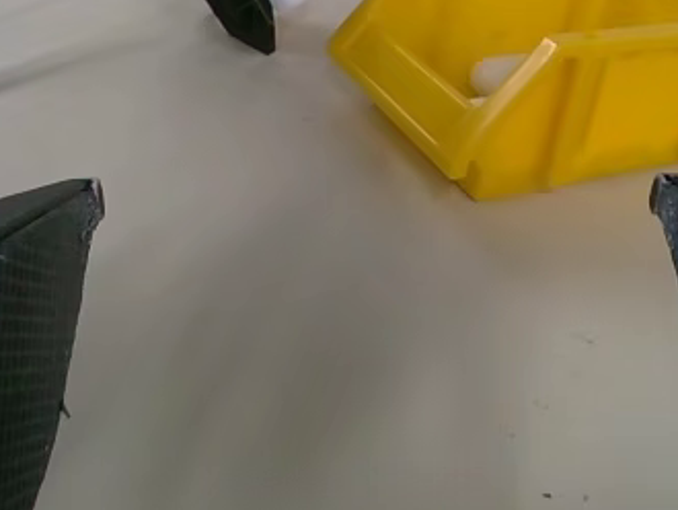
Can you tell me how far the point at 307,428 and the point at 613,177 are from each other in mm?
201

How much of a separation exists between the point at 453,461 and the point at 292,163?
162mm

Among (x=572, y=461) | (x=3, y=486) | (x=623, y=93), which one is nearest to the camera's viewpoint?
(x=3, y=486)

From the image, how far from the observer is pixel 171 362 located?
0.250 meters

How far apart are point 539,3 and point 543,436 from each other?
0.895ft

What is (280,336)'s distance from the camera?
0.264 metres

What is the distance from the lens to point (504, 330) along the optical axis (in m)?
0.276

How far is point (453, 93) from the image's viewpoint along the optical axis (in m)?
0.325

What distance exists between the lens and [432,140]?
13.19 inches

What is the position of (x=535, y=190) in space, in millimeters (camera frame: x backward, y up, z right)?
(-347, 28, 84)

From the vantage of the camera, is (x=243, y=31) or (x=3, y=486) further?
(x=243, y=31)

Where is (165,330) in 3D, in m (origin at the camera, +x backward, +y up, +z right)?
(-0.261, -0.023, -0.055)

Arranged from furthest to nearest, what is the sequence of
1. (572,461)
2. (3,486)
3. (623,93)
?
(623,93) > (572,461) > (3,486)

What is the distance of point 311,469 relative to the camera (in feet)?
0.732

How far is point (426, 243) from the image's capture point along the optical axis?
312 millimetres

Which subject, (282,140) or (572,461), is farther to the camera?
(282,140)

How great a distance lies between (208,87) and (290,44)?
2.91 inches

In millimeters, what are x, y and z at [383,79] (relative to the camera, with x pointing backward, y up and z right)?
(-365, 81, 20)

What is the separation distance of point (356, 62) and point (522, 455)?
21.6 centimetres

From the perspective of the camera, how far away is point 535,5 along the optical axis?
16.90 inches

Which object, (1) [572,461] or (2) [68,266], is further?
(1) [572,461]

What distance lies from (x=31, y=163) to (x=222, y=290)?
113mm

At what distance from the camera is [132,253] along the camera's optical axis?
291mm
